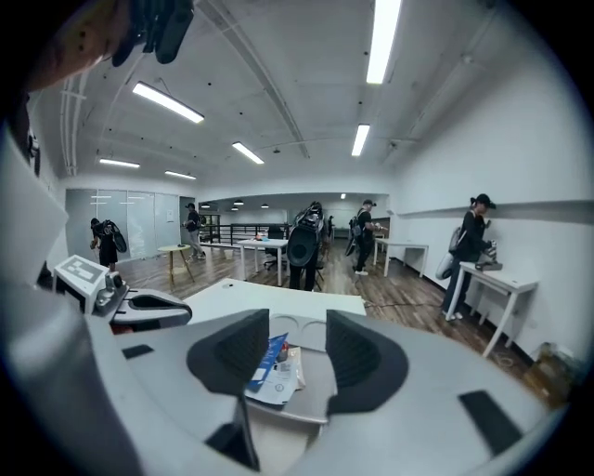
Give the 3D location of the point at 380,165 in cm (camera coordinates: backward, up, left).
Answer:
(-376.8, 239.3, -261.6)

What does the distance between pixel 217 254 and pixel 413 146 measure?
647.3 centimetres

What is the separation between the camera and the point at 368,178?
395.5 centimetres

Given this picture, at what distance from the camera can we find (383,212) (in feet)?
15.376

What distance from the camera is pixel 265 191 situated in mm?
4802

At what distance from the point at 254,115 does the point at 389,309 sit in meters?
4.479

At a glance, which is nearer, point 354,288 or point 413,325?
point 413,325

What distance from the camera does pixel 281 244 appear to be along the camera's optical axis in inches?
89.91

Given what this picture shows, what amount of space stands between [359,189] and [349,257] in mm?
2220

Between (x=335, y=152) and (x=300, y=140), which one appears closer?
(x=300, y=140)

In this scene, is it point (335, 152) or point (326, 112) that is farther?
point (335, 152)

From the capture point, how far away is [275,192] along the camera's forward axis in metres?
4.742

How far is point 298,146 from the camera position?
3772 mm

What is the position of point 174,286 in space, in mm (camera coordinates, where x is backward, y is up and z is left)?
(-2006, -838, 2293)

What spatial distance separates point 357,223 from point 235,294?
2.579 metres

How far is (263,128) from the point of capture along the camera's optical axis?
2.968m

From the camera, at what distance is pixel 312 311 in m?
0.539
